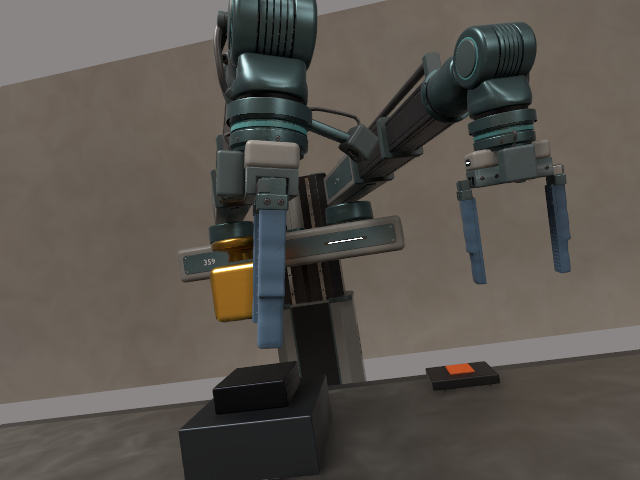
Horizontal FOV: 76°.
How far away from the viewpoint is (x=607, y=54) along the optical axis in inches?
152.19

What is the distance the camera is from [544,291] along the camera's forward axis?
3.86m

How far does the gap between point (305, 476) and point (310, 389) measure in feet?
0.28

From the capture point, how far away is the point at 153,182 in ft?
14.36

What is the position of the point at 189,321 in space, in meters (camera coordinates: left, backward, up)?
(1.373, -4.274, -0.857)

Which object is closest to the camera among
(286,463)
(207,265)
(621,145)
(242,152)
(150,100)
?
(242,152)

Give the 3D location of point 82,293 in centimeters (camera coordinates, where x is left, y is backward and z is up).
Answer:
(259.0, -443.1, -58.3)

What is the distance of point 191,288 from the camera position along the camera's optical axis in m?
4.28

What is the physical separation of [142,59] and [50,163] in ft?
5.08

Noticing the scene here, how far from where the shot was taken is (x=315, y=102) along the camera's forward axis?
4.19 metres

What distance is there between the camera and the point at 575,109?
12.741 feet

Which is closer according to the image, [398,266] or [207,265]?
[207,265]

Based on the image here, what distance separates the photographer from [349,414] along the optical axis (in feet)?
1.52

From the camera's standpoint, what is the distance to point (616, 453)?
307 millimetres

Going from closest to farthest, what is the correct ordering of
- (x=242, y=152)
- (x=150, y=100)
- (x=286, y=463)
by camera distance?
1. (x=242, y=152)
2. (x=286, y=463)
3. (x=150, y=100)

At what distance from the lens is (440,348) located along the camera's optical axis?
3.96m

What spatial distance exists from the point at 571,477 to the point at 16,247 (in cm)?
556.1

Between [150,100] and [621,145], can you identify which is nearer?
[621,145]

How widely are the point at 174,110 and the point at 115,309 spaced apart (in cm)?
223.6

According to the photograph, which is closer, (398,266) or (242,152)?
(242,152)

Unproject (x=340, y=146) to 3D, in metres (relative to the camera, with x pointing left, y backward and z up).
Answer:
(-0.018, -0.357, 0.082)

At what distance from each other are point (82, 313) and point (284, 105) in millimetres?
4933
